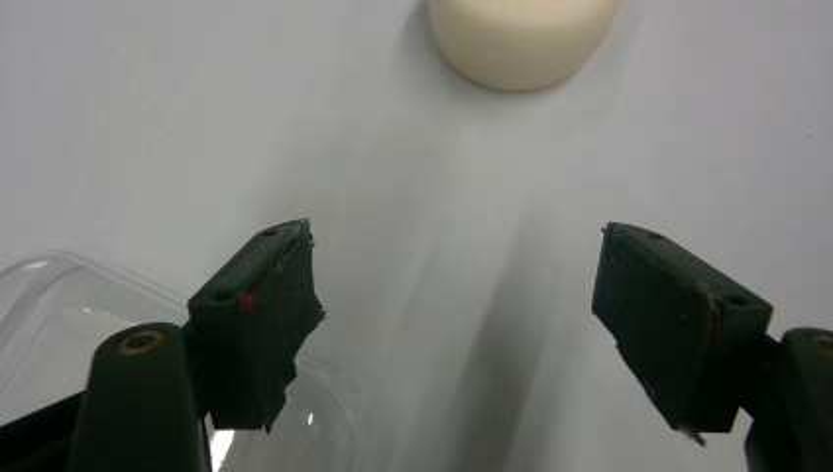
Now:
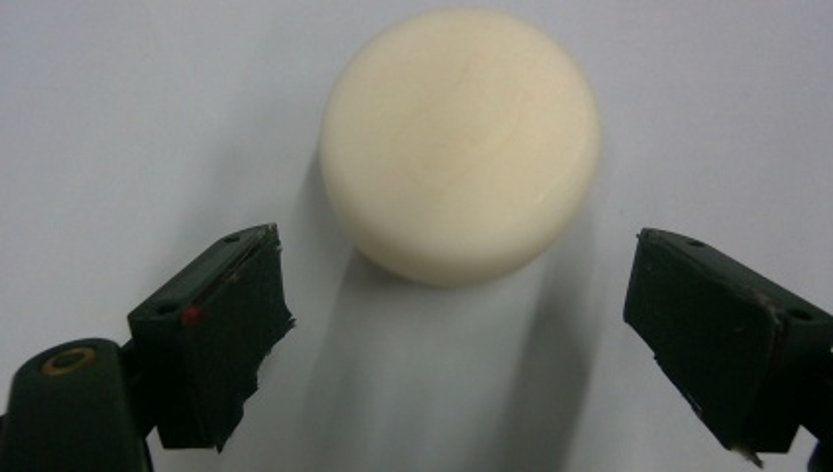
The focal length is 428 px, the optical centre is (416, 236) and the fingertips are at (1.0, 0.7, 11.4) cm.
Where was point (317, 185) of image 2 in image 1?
[421, 15]
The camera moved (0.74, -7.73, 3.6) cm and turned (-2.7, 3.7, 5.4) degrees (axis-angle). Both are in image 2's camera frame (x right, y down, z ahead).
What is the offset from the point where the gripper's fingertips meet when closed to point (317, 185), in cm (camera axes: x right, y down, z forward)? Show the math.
Same point in image 1: (421, 15)
Lens distortion: small
Without the rotation = (421, 15) rotated by (2.7, -3.7, -5.4) degrees = (371, -10)
Disparity in y = -10 − 185 = -195 px
Pixels from centre = -10 − 236 = -246 px
Depth = (focal length × move down − pixels from centre × move ahead) / disparity = (428 × (-7.73) − (-246) × 3.6) / (-195) = (-3308.44 − (-885.6)) / (-195) = -2422.84 / (-195) = 12.4 cm
Right of the camera = (x − centre x) × depth / focal length = (317 − 416) × 12.4 / 428 = -2.9 cm
Down from the camera = (y − centre y) × depth / focal length = (185 − 236) × 12.4 / 428 = -1.5 cm
From the fingertips = (right, down, depth) − fingertips = (-2.9, -1.5, 12.4) − (1.0, 0.7, 11.4) = (-3.9, -2.2, 1.0) cm
Between the fingers? no
